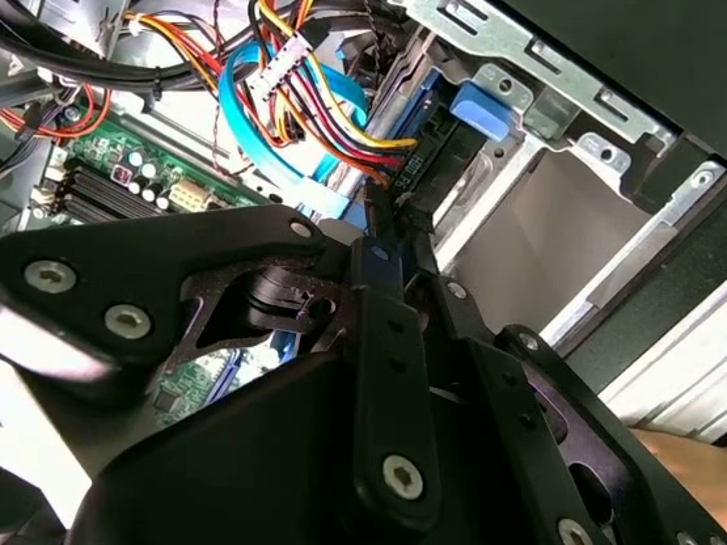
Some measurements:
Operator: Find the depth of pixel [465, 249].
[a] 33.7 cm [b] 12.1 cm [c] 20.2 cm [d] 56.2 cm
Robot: [a] 33.7 cm
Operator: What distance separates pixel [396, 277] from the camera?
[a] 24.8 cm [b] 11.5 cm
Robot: [b] 11.5 cm
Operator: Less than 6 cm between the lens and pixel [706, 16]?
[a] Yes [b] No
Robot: [b] No
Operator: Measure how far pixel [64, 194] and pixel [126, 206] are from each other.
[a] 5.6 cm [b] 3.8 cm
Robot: [b] 3.8 cm
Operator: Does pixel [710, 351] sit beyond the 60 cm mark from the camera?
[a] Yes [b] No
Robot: [b] No
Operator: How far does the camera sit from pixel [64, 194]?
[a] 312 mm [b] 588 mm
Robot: [a] 312 mm
